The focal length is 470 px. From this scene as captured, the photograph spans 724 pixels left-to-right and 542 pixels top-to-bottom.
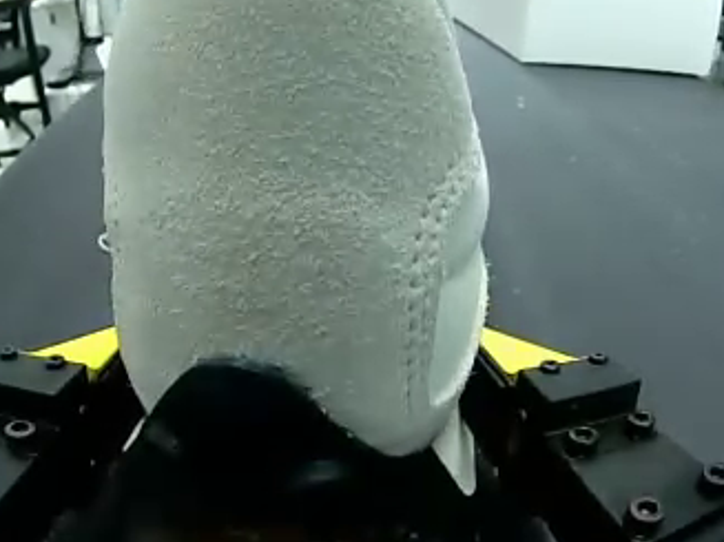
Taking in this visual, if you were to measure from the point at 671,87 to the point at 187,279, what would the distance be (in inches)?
20.89

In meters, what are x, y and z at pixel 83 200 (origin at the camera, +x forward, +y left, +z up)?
(0.203, 0.139, 0.030)

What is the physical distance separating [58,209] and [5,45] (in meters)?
2.42

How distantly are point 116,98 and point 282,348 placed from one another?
4.6cm

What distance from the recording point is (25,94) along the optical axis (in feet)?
6.35

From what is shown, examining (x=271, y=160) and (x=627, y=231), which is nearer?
(x=271, y=160)

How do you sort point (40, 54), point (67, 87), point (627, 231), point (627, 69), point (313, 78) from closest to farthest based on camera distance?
point (313, 78)
point (627, 231)
point (627, 69)
point (67, 87)
point (40, 54)

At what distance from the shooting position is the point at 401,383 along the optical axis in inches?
2.87

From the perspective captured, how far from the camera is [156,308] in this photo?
6.8 centimetres

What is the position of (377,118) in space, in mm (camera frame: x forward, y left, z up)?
(62, -2, 21)

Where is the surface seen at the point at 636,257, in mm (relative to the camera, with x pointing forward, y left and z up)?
(188, -125, -1)

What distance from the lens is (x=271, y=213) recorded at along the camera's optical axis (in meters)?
0.06

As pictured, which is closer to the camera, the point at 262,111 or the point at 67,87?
the point at 262,111

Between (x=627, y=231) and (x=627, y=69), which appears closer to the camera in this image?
(x=627, y=231)

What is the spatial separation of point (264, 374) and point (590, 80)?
439 mm

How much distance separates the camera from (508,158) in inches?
10.08

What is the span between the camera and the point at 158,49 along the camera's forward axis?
5.7 cm

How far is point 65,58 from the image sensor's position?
1.82 metres

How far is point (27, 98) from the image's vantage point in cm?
192.0

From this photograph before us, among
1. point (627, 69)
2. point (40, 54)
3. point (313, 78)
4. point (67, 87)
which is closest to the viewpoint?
point (313, 78)

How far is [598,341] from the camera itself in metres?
0.15
